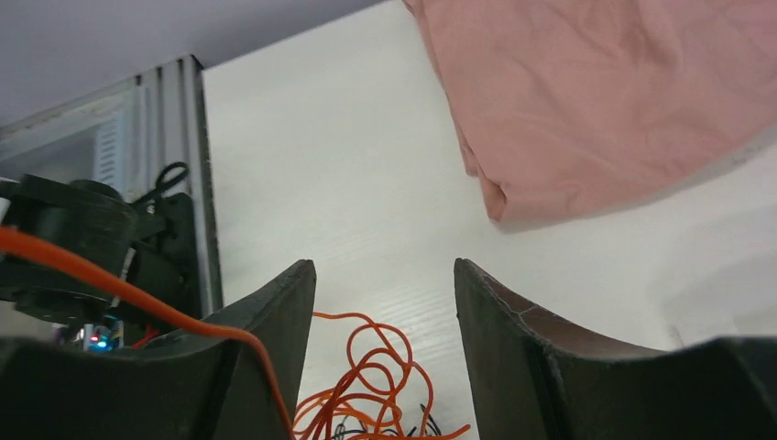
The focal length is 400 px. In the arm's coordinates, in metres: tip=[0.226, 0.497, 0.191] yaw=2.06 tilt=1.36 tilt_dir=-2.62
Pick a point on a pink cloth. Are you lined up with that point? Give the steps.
Pink cloth: pixel (607, 92)
Spot straight below the gripper: (423, 345)
Error right in the image ≈ 0.172 m
Error up in the image ≈ 0.204 m
Image right, in the arm's axes = (cos(yaw), sin(yaw)) = (cos(2.06), sin(2.06)) = (-0.470, 0.883)
Image up, in the arm's axes = (-sin(yaw), cos(yaw)) = (-0.883, -0.470)
Move = error right × image right + error up × image up = 0.172 × (-0.470, 0.883) + 0.204 × (-0.883, -0.470) = (-0.261, 0.056) m
Target = tip + move = (0.226, 0.497) + (-0.261, 0.056) = (-0.035, 0.553) m
Distance to move = √((-0.261)² + 0.056²) = 0.267 m
Lined up (within 0.02 m)? 0.267 ≥ 0.02, so no
